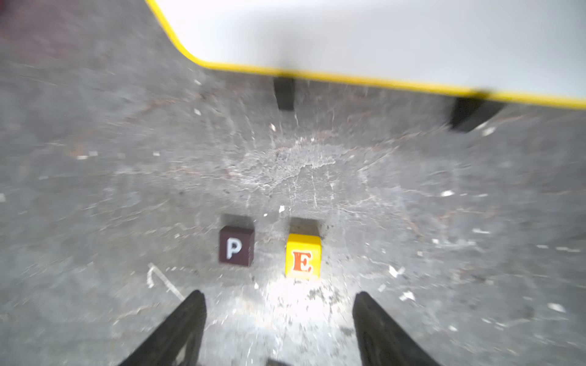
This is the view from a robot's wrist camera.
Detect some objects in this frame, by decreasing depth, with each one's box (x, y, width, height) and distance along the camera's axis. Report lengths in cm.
- dark brown letter block: [219, 226, 36, 40], 18.5 cm
- yellow letter block: [285, 234, 36, 46], 17.2 cm
- white board with yellow edge: [146, 0, 440, 109], 11.7 cm

